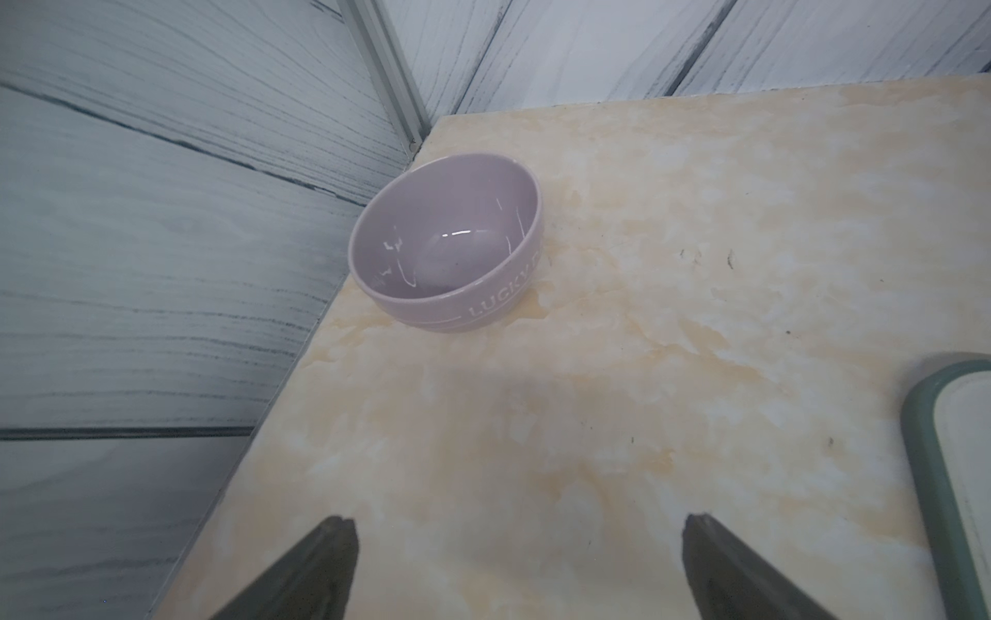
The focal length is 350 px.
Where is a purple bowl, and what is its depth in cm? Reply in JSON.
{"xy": [449, 231], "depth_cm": 25.0}
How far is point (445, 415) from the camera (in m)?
0.198
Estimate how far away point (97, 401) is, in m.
0.207
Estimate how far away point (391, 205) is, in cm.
21.9
